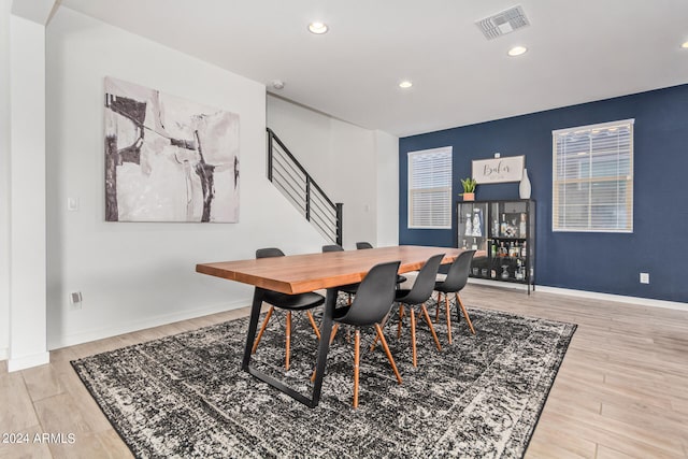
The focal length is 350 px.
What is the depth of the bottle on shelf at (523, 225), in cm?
525.8
